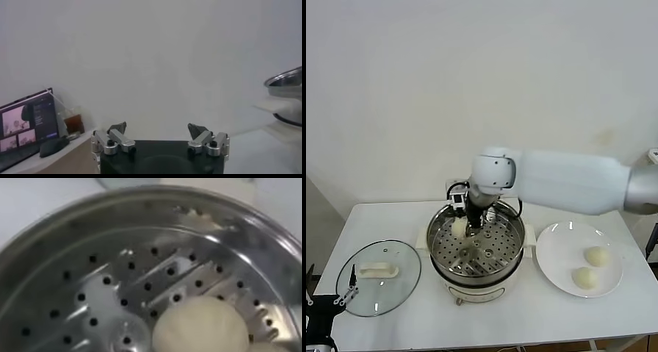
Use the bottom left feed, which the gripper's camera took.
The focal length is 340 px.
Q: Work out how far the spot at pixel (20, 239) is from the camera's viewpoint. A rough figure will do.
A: Roughly 0.22 meters.
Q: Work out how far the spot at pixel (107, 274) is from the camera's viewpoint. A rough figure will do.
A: Roughly 0.29 meters.
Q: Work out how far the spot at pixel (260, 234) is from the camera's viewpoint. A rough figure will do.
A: Roughly 0.25 meters.
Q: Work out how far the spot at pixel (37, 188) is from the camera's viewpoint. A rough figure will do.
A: Roughly 0.47 meters.
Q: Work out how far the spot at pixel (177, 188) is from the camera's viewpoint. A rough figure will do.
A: Roughly 0.24 meters.
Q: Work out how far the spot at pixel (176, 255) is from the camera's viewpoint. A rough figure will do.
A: Roughly 0.31 meters.
